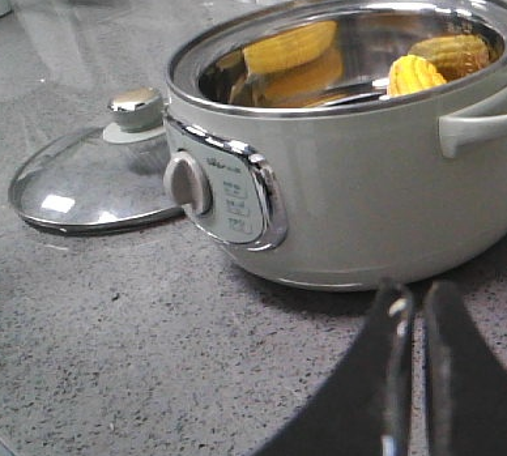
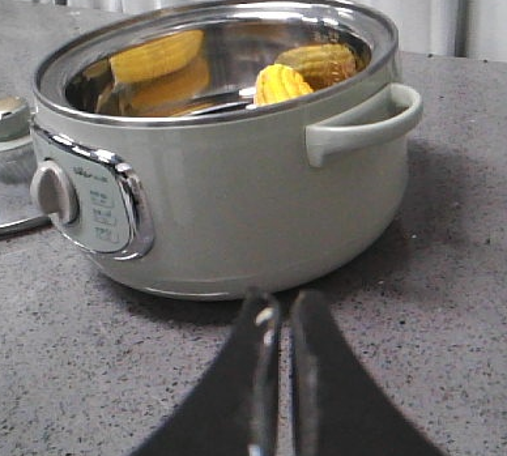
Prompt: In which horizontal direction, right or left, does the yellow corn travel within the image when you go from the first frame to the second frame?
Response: left

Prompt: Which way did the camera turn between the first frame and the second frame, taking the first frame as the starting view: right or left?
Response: right

